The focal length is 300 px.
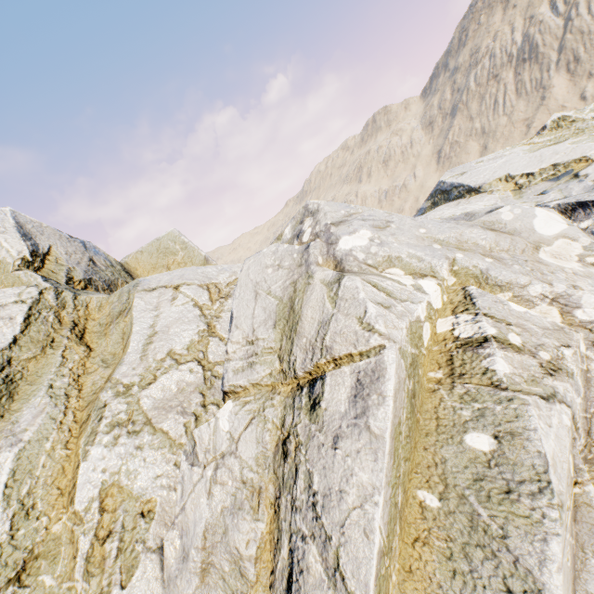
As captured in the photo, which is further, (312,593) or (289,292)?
(289,292)

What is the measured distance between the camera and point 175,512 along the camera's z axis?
209 inches

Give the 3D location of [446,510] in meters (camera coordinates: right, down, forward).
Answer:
(1.67, 2.38, 3.31)

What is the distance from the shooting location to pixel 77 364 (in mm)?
7566

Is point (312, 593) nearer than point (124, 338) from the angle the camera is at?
Yes

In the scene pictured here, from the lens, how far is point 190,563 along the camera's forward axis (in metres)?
4.57

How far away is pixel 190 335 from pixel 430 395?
235 inches

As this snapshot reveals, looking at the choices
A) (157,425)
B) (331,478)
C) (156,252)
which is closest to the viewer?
(331,478)

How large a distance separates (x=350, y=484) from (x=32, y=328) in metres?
8.29

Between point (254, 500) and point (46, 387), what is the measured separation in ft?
18.1

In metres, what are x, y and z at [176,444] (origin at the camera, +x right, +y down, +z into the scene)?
(-2.56, 3.14, 6.33)

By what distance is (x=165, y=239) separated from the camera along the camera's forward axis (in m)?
14.1

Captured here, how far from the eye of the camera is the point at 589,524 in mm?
3004

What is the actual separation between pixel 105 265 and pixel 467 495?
13.1 metres

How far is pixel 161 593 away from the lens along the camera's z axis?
15.7 ft

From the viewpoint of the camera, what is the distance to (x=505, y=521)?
294 cm

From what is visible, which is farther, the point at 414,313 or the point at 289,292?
the point at 289,292

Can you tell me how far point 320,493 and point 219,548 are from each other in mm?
2249

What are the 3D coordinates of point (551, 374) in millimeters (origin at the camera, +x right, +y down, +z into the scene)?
(3120, 949, 3637)

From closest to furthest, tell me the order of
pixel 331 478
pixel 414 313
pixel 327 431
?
pixel 331 478
pixel 327 431
pixel 414 313

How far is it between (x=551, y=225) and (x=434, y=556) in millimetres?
5331

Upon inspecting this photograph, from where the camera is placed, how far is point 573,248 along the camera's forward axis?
4828 mm

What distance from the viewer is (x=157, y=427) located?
6453 mm
